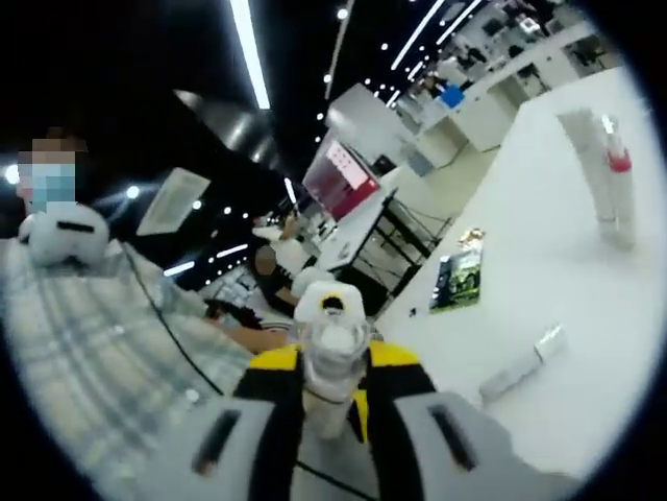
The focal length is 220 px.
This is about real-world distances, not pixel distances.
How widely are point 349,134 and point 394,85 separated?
80.96 inches

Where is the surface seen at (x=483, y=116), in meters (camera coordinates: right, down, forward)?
(1.726, -1.532, 1.736)

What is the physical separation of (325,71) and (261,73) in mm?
1927

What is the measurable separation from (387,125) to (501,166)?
4098 mm

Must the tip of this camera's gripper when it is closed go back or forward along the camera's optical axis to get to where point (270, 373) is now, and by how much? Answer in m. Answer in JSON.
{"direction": "back", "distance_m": 0.052}

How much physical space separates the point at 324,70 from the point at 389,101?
213.0 cm

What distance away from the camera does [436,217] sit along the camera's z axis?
2001 millimetres

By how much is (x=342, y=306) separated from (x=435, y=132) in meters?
3.686

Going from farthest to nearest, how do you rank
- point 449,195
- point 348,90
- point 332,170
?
1. point 348,90
2. point 449,195
3. point 332,170

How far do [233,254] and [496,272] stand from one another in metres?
4.932

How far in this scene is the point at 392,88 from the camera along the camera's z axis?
4.198 metres

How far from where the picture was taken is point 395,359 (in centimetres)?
8.7

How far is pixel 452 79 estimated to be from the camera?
2635 mm

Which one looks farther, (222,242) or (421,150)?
(222,242)

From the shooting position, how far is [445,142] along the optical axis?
2.931 meters

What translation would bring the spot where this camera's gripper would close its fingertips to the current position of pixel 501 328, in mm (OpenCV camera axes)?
(227, 57, 99)

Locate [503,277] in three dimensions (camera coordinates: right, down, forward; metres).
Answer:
(0.285, 0.047, 0.283)

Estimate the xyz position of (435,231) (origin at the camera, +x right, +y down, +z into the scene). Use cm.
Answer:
(102.2, -17.8, 203.9)

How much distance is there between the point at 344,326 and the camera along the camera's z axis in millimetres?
103

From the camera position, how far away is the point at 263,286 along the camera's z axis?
140.6 cm

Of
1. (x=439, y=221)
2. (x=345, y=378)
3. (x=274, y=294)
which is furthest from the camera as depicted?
(x=439, y=221)

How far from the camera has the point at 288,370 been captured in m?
0.081

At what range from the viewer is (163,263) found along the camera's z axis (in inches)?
131.04

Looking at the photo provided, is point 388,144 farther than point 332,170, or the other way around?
point 388,144

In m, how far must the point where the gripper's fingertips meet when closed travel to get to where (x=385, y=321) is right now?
0.400

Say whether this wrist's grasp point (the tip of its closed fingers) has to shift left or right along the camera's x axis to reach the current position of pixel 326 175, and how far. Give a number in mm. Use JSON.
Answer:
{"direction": "left", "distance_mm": 36}

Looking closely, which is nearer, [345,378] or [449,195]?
[345,378]
